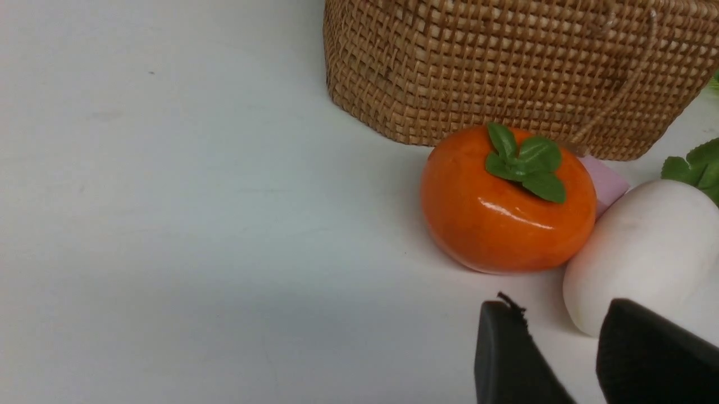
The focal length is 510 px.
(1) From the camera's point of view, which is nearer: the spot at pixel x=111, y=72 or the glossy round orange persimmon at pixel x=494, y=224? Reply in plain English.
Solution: The glossy round orange persimmon at pixel x=494, y=224 is nearer the lens.
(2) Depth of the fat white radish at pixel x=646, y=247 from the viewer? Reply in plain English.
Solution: 230mm or so.
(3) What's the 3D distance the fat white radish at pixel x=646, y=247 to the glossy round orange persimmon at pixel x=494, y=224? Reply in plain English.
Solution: I get 73mm.
